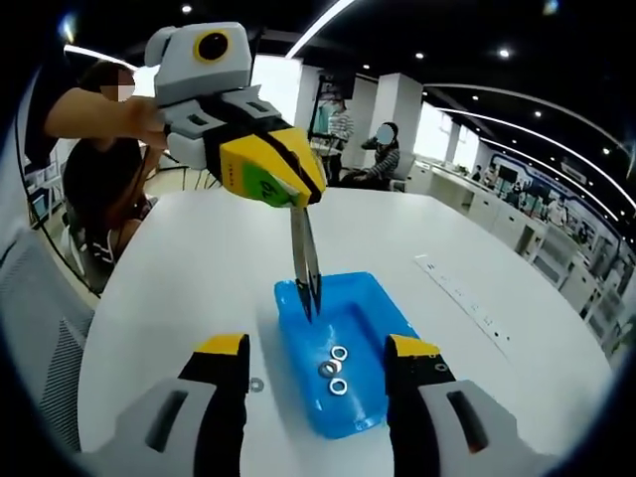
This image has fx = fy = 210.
In camera coordinates, point (438, 86) has a depth of 297 centimetres.
Comparing point (275, 413) and point (345, 203), the smaller distance from the camera belongs to point (275, 413).
Of point (288, 179) and point (373, 381), the more distant from the viewpoint is point (373, 381).
Taking depth into account, point (345, 203) and point (288, 179) are 56 centimetres apart.
Going straight from point (251, 232) to point (475, 229) covers 82 centimetres.
Seen from the camera, point (251, 232) lies at a depth of 40 centimetres.
